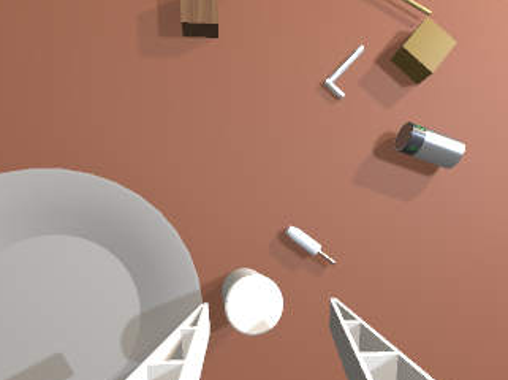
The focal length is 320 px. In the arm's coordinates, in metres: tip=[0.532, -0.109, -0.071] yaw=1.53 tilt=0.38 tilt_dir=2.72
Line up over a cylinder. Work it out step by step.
Cylinder: pixel (252, 301)
Where the gripper would land: (263, 308)
Error right in the picture ~ -0.006 m
Error up in the picture ~ 0.004 m
Picture right, in the arm's axes = (cos(yaw), sin(yaw)) = (cos(1.53), sin(1.53)) = (0.041, 0.999)
Picture up, in the arm's axes = (-sin(yaw), cos(yaw)) = (-0.999, 0.041)
Move = error right * picture right + error up * picture up = -0.006 * (0.041, 0.999) + 0.004 * (-0.999, 0.041) = (-0.004, -0.006) m
Target = tip + move = (0.532, -0.109) + (-0.004, -0.006) = (0.528, -0.115) m
Length of the move = sqrt((-0.004)**2 + (-0.006)**2) = 0.007 m
Already lined up (within 0.02 m)? 0.007 < 0.02, so yes
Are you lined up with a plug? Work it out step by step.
Plug: pixel (307, 243)
Where the gripper would land: (263, 308)
Error right in the picture ~ 0.046 m
Error up in the picture ~ 0.037 m
Picture right, in the arm's axes = (cos(yaw), sin(yaw)) = (cos(1.53), sin(1.53)) = (0.041, 0.999)
Picture up, in the arm's axes = (-sin(yaw), cos(yaw)) = (-0.999, 0.041)
Move = error right * picture right + error up * picture up = 0.046 * (0.041, 0.999) + 0.037 * (-0.999, 0.041) = (-0.035, 0.047) m
Target = tip + move = (0.532, -0.109) + (-0.035, 0.047) = (0.497, -0.062) m
Length of the move = sqrt((-0.035)**2 + 0.047**2) = 0.059 m
Lined up (within 0.02 m)? 0.059 >= 0.02, so no
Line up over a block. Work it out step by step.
Block: pixel (198, 8)
Where the gripper would land: (263, 308)
Error right in the picture ~ -0.038 m
Error up in the picture ~ 0.226 m
Picture right, in the arm's axes = (cos(yaw), sin(yaw)) = (cos(1.53), sin(1.53)) = (0.041, 0.999)
Picture up, in the arm's axes = (-sin(yaw), cos(yaw)) = (-0.999, 0.041)
Move = error right * picture right + error up * picture up = -0.038 * (0.041, 0.999) + 0.226 * (-0.999, 0.041) = (-0.227, -0.029) m
Target = tip + move = (0.532, -0.109) + (-0.227, -0.029) = (0.305, -0.138) m
Length of the move = sqrt((-0.227)**2 + (-0.029)**2) = 0.229 m
Already lined up (within 0.02 m)? 0.229 >= 0.02, so no
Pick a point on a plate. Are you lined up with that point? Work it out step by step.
Plate: pixel (5, 328)
Where the gripper would land: (263, 308)
Error right in the picture ~ -0.167 m
Error up in the picture ~ -0.014 m
Picture right, in the arm's axes = (cos(yaw), sin(yaw)) = (cos(1.53), sin(1.53)) = (0.041, 0.999)
Picture up, in the arm's axes = (-sin(yaw), cos(yaw)) = (-0.999, 0.041)
Move = error right * picture right + error up * picture up = -0.167 * (0.041, 0.999) + (-0.014) * (-0.999, 0.041) = (0.007, -0.167) m
Target = tip + move = (0.532, -0.109) + (0.007, -0.167) = (0.539, -0.276) m
Length of the move = sqrt(0.007**2 + (-0.167)**2) = 0.167 m
Lined up (within 0.02 m)? 0.167 >= 0.02, so no
